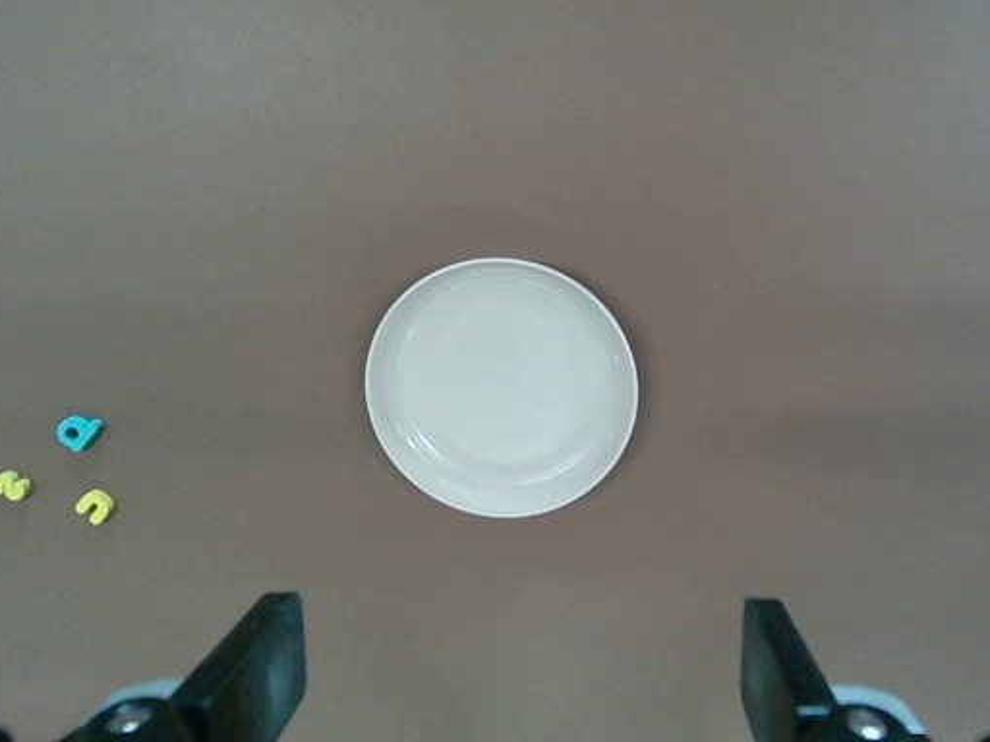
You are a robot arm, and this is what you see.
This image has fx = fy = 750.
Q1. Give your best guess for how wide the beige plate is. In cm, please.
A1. 20.0cm

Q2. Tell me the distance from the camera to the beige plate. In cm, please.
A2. 56.4cm

